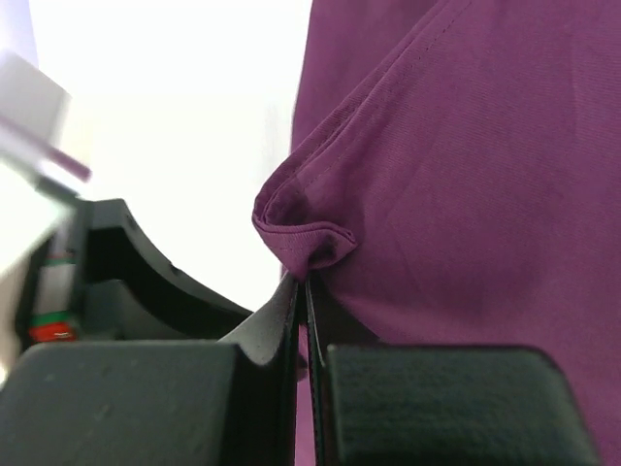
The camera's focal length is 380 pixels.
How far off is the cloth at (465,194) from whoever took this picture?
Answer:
0.138 m.
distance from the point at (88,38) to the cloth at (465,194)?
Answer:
0.397 m.
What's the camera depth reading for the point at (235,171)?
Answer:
0.270 m.
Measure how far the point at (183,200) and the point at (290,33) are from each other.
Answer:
0.159 m.
